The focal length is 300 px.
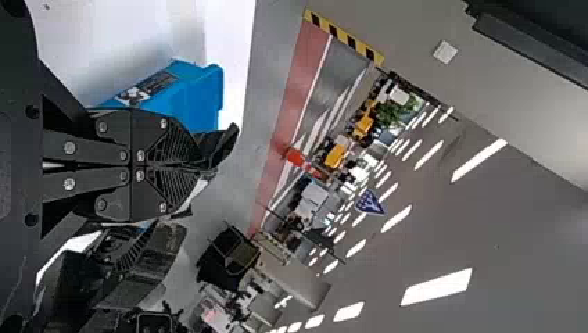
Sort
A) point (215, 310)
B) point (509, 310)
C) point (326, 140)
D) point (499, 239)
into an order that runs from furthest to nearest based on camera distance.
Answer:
point (326, 140), point (215, 310), point (499, 239), point (509, 310)

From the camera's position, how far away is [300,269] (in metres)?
6.65

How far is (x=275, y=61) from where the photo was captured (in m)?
2.73

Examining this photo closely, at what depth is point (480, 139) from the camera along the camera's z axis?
486.3cm

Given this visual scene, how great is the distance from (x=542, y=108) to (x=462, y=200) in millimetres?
2318

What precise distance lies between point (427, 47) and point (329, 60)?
79.11 inches

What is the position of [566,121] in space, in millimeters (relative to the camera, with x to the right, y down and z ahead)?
(1810, -293, 1978)

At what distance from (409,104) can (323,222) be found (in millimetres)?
4620

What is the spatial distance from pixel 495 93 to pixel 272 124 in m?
2.36

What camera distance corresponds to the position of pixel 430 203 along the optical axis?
4.87 metres

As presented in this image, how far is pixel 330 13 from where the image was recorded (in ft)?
8.05

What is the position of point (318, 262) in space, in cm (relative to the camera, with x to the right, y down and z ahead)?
(61.1, 250.2, 768.1)

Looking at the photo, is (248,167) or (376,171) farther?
(376,171)

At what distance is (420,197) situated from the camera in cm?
541.4

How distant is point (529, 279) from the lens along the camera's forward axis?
2265 mm

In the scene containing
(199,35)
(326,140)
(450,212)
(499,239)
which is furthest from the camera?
(326,140)

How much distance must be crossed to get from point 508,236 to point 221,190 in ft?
9.83

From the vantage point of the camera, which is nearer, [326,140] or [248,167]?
[248,167]

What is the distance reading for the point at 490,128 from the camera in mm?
2302

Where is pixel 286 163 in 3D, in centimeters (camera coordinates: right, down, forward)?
(-15.4, -4.5, 574.5)

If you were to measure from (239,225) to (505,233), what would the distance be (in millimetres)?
4096

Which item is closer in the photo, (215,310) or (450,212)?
(450,212)

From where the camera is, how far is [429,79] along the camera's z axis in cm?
233.2
